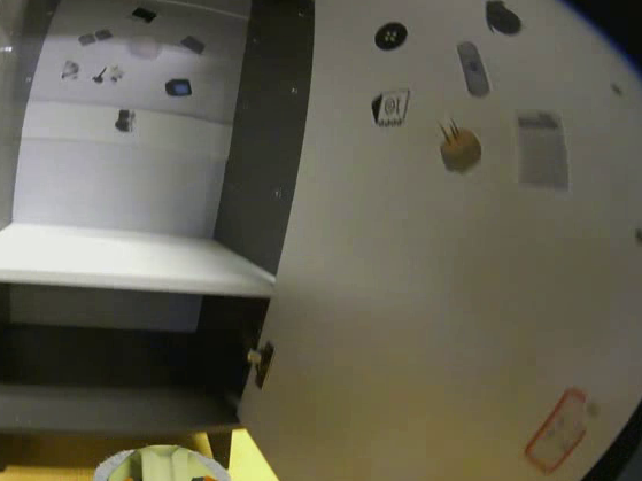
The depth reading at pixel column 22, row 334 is 15.4 inches.
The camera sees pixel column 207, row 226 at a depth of 24.7 inches.
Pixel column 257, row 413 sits 14.5 inches from the camera.
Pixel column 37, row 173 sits 17.6 inches from the camera.
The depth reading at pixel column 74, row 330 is 18.1 inches.
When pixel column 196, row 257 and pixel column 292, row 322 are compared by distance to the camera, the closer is pixel column 292, row 322.
